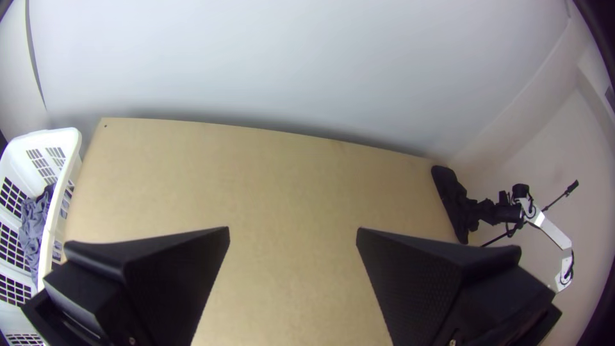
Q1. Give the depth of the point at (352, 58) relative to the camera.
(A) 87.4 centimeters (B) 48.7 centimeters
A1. B

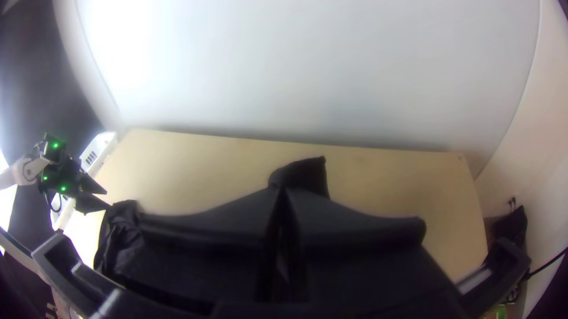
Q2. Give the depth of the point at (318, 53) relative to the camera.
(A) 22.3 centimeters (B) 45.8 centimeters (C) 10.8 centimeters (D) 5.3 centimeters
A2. B

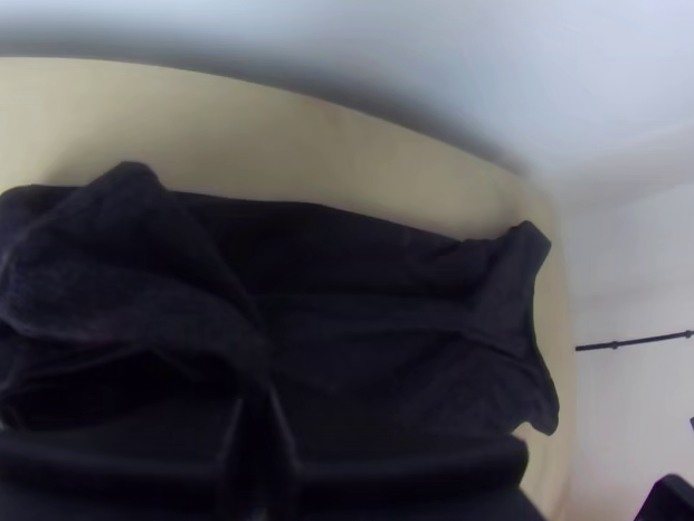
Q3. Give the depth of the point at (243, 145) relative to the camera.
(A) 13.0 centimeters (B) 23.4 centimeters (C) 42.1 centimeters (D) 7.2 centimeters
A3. B

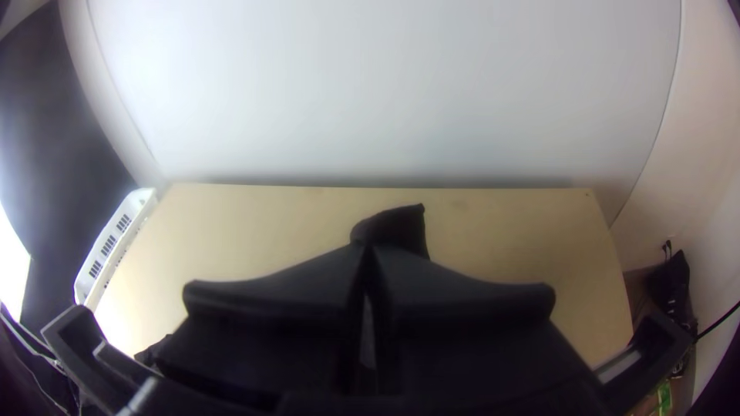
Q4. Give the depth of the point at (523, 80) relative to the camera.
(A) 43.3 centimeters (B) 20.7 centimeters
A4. A

